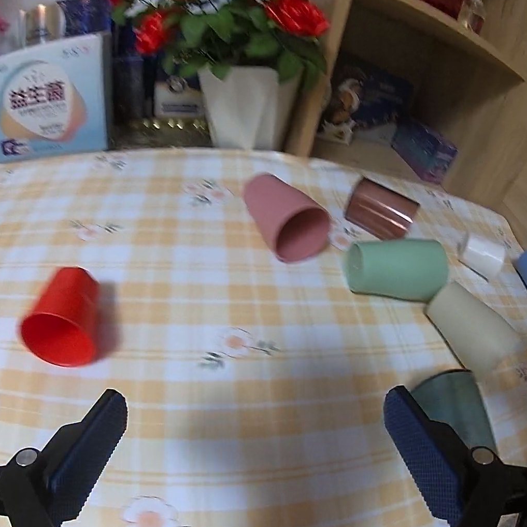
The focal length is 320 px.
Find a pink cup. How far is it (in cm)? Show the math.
Position in the image: (274, 207)
Opposite edges: (261, 234), (308, 196)
Span in the image = √((308 − 261)² + (234 − 196)²) = 60 px
Actual span ≈ 6.4 cm
Depth = focal length × actual span / span in the image = 320 × 6.4 / 60 = 34.1 cm
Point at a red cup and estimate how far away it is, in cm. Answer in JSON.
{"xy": [58, 331], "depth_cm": 24.0}
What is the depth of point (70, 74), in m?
0.391
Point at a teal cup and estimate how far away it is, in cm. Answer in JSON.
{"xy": [400, 268], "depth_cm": 30.8}
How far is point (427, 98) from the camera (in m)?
0.665
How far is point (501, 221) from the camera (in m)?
0.587
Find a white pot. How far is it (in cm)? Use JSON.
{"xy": [248, 107], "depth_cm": 43.6}
